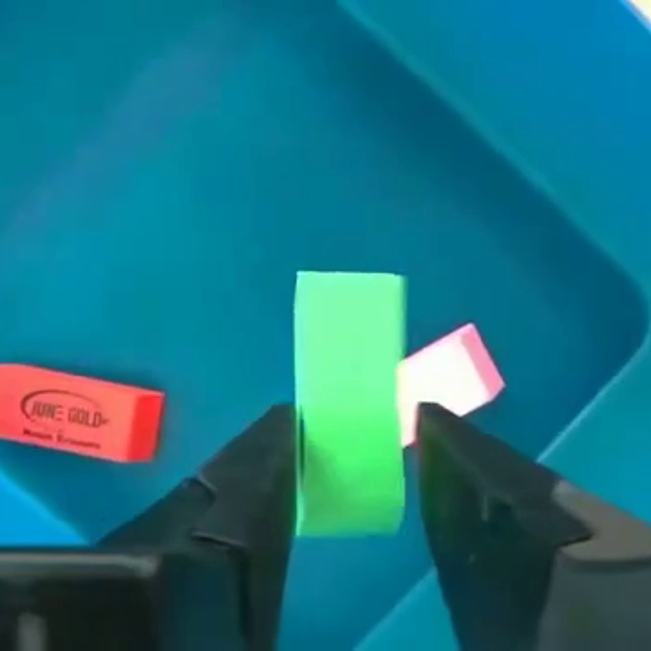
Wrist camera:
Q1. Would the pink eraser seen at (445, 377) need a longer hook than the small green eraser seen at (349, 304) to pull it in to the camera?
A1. Yes

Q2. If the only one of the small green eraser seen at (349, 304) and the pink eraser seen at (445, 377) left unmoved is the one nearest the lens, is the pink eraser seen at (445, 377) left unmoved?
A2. No

